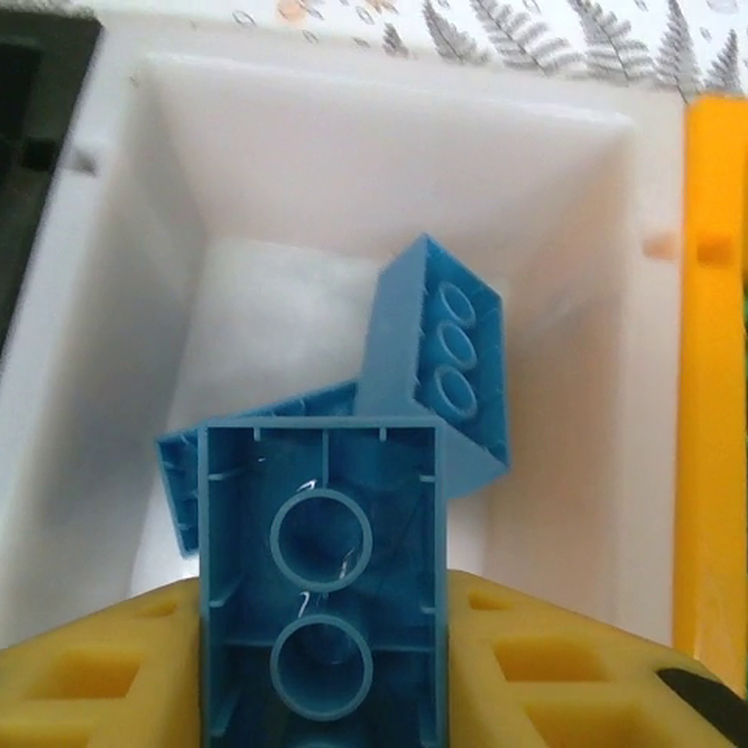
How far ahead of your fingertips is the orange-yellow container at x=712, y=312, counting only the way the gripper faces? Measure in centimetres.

3.2 centimetres

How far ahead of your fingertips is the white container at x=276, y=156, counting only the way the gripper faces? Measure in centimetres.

8.4 centimetres

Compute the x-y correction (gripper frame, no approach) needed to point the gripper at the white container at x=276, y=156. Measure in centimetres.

Left 0.9 centimetres, then up 5.7 centimetres

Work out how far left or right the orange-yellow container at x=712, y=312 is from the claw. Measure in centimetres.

Right 7.1 centimetres

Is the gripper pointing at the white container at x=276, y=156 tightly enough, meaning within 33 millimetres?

No

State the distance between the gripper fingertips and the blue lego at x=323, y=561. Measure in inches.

0.7 inches

